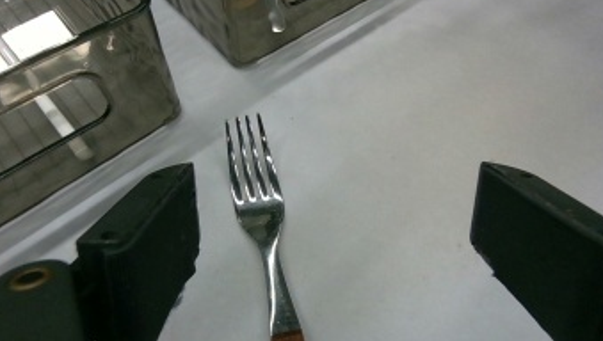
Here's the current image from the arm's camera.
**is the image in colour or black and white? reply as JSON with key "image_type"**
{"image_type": "colour"}

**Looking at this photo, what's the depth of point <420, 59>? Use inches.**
9.9

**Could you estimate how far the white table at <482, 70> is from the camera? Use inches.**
9.8

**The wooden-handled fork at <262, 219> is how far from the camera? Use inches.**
7.4

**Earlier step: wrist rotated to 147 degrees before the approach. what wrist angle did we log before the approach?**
147 degrees

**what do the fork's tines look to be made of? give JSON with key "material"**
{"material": "metal"}

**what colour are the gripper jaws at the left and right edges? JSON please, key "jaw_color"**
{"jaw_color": "black"}

